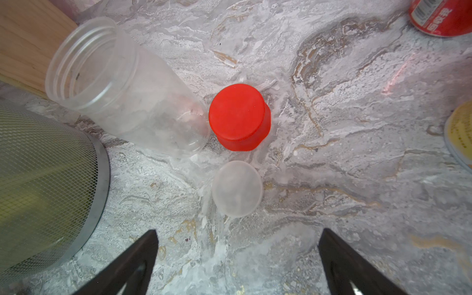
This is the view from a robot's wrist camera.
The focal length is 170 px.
<question>What's the straight-line gap from fingertip to the red lid at x=240, y=112, in mm? No need to be exact.</question>
<answer>Approx. 118 millimeters</answer>
<question>Left or right of the gripper: the small jar at x=107, y=79?</question>
<answer>Left</answer>
<question>How far above or below the gripper's pointing line does the small jar at x=107, y=79 sit in the in-hand camera, in mm? No need to be exact.</question>
<answer>76 millimeters up</answer>
